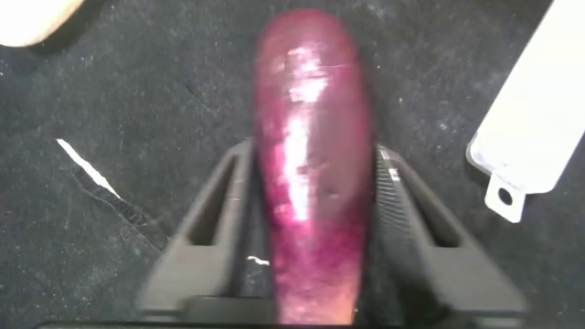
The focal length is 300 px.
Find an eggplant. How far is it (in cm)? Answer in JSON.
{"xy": [313, 113], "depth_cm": 9.6}
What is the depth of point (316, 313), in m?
0.10
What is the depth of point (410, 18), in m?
0.15
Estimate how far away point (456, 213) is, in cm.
13.5
